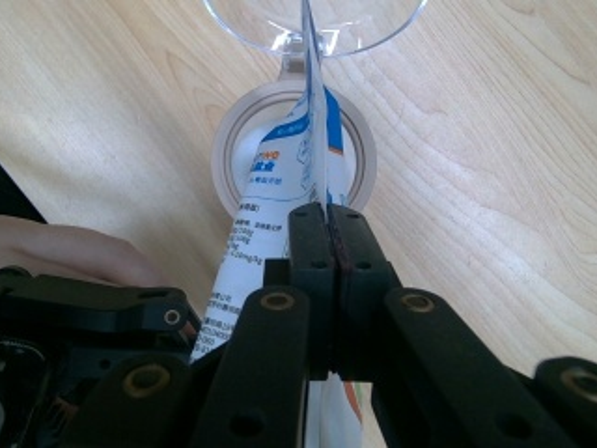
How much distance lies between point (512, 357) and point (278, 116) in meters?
0.243

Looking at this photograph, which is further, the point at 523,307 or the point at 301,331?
the point at 523,307

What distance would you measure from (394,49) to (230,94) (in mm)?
120

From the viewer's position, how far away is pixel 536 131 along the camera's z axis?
0.294m

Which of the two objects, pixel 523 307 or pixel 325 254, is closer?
pixel 325 254

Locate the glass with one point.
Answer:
(314, 21)

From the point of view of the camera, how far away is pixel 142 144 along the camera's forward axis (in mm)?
280

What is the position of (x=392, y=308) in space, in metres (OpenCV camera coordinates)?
(0.017, 0.015, 0.073)

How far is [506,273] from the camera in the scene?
0.968ft

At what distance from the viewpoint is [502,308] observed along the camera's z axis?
0.969 feet

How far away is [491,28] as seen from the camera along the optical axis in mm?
291

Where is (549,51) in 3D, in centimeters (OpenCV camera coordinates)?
(18.0, -12.4, 29.4)

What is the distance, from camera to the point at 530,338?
297mm

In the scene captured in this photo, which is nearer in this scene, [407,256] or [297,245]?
[297,245]

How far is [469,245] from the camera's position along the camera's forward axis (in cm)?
29.3

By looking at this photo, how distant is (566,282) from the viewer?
29.7 centimetres

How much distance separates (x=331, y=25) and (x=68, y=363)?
26.2cm

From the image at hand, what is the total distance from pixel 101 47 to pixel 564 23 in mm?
329
